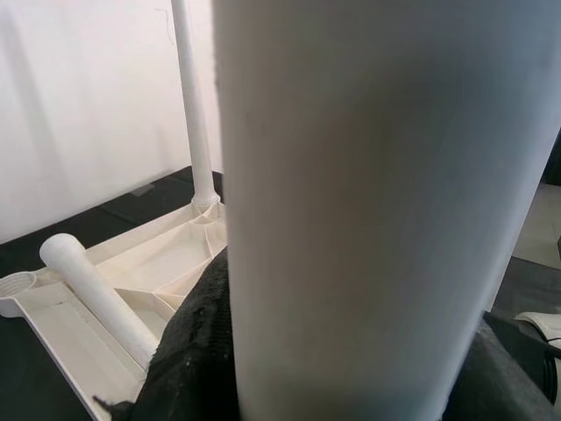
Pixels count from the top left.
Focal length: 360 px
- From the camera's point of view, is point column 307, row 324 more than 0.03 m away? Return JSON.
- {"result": true}
